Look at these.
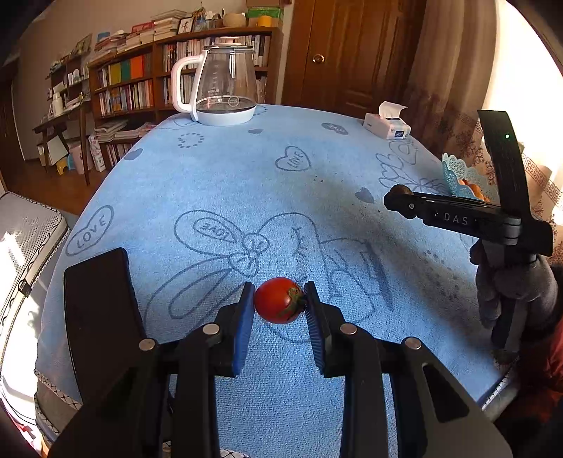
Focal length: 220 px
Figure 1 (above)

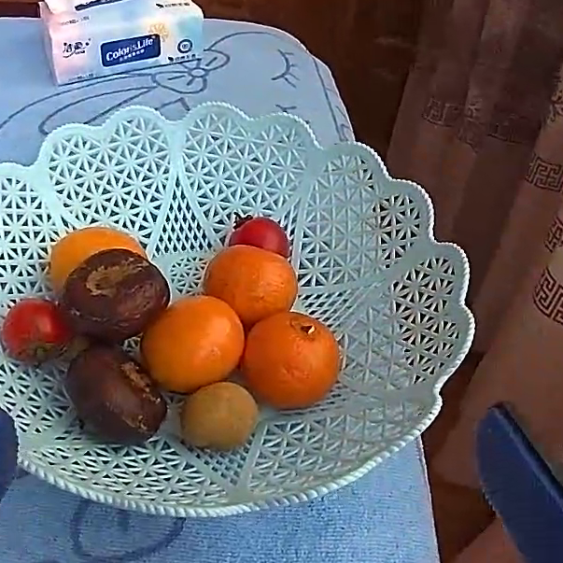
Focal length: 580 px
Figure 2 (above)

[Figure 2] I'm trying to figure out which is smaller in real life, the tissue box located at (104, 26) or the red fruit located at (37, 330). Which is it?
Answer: the red fruit
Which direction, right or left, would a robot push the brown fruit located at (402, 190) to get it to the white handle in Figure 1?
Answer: left
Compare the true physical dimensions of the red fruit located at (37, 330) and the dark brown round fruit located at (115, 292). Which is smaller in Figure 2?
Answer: the red fruit
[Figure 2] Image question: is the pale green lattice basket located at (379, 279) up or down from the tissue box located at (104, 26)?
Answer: down
